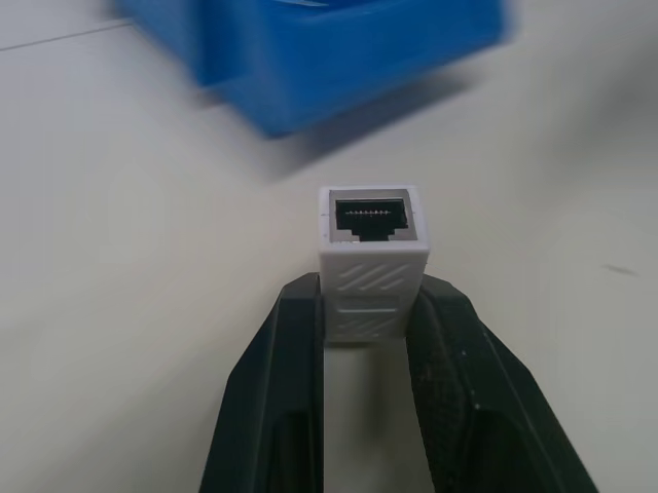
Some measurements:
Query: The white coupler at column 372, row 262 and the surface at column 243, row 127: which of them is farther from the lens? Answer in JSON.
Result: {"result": "surface at column 243, row 127"}
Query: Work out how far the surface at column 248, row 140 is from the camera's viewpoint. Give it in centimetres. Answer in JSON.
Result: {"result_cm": 14.3}
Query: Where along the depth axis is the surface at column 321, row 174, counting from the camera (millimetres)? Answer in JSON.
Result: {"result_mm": 137}
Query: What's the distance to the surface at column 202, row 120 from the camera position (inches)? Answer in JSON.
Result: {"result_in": 5.7}
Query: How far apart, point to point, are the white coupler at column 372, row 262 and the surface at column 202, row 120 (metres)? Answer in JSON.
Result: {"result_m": 0.100}
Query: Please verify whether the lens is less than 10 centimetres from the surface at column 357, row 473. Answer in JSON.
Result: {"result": true}
